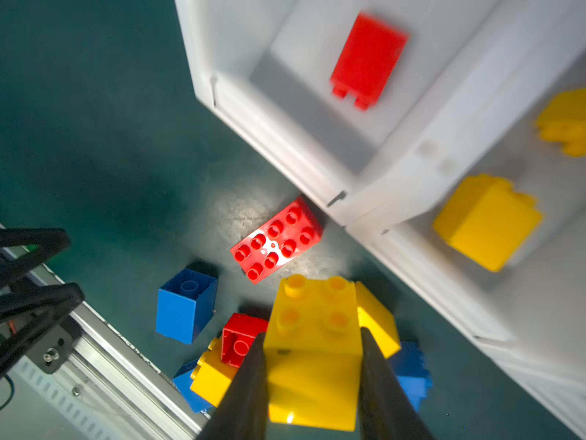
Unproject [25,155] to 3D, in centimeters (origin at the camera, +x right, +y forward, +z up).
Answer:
(-23.8, 22.9, 5.4)

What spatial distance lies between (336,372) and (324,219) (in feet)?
0.403

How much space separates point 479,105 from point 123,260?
280 millimetres

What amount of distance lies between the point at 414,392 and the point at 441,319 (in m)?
0.053

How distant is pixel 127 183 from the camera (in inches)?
8.44

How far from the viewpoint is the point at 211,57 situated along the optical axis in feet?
0.405

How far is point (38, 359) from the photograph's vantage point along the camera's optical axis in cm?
28.2

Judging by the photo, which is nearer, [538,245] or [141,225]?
[538,245]

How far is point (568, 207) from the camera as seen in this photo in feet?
0.488

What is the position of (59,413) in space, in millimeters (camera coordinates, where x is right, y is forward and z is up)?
(-266, 309, -206)

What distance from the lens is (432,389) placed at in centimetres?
20.8

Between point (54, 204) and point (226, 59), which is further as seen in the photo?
point (54, 204)

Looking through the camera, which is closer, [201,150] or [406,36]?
[406,36]

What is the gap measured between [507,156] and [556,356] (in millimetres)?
106

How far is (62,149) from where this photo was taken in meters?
0.219

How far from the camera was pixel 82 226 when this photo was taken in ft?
0.776

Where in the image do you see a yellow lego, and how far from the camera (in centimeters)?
(313,373), 7.5 centimeters

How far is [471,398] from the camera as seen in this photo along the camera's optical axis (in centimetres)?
20.2
